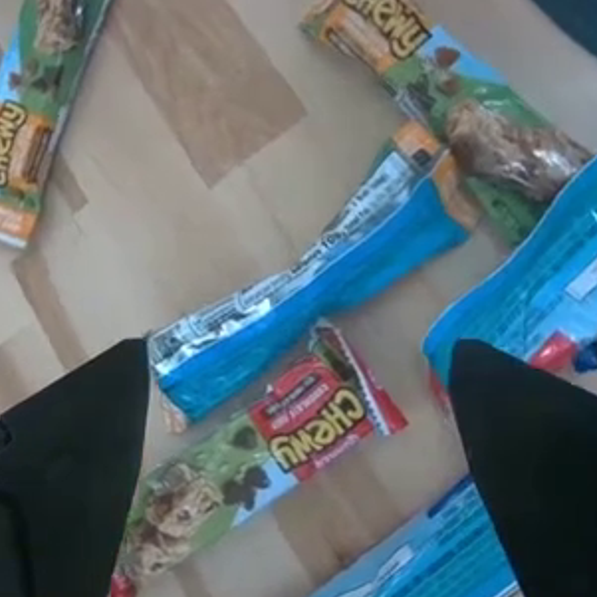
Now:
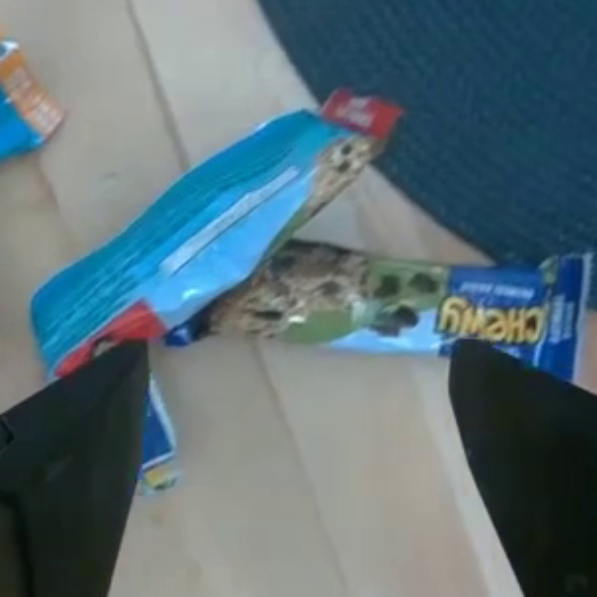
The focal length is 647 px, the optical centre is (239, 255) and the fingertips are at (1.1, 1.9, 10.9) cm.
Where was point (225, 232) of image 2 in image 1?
out of view
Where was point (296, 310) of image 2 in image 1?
out of view
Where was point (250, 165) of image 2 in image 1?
out of view
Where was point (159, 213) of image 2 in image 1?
[547, 241]
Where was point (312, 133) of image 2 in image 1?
out of view
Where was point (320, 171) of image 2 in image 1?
out of view
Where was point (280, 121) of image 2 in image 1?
out of view
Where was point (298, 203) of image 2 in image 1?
out of view
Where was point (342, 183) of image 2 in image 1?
out of view
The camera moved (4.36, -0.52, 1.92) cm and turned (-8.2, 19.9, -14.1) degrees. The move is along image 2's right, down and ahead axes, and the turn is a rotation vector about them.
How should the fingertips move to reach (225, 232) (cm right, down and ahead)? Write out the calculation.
Same point in image 1: out of view, so can't triangulate
Estimated depth ≈ 17.0 cm
Right of the camera = (x − centre x) × depth ÷ focal length = (225 − 239) × 17.0 ÷ 647 = -0.4 cm
Down from the camera = (y − centre y) × depth ÷ focal length = (232 − 255) × 17.0 ÷ 647 = -0.6 cm
From the fingertips = (right, down, depth) − fingertips = (-0.4, -0.6, 17.0) − (1.1, 1.9, 10.9) = (-1.5, -2.5, 6.1) cm
Between the fingers? no
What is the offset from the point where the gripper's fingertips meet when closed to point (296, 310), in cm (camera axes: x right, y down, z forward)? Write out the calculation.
Same point in image 1: out of view, so can't triangulate
Estimated depth ≈ 19.4 cm
Right of the camera = (x − centre x) × depth ÷ focal length = (296 − 239) × 19.4 ÷ 647 = 1.7 cm
Down from the camera = (y − centre y) × depth ÷ focal length = (310 − 255) × 19.4 ÷ 647 = 1.6 cm
From the fingertips = (right, down, depth) − fingertips = (1.7, 1.6, 19.4) − (1.1, 1.9, 10.9) = (0.6, -0.3, 8.5) cm
Between the fingers? no
